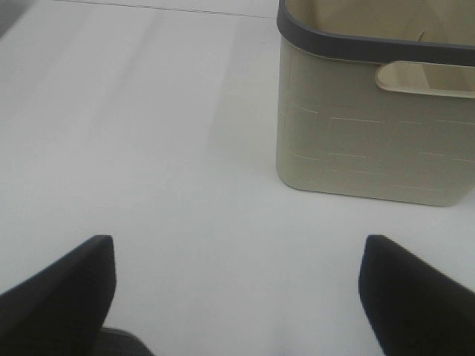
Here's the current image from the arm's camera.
How far should the end effector advance along its axis to be level with the beige basket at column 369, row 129?
About 22.1 cm.
How much do the fingers need to go left or right to get in line with the beige basket?
Right by 12.3 cm.
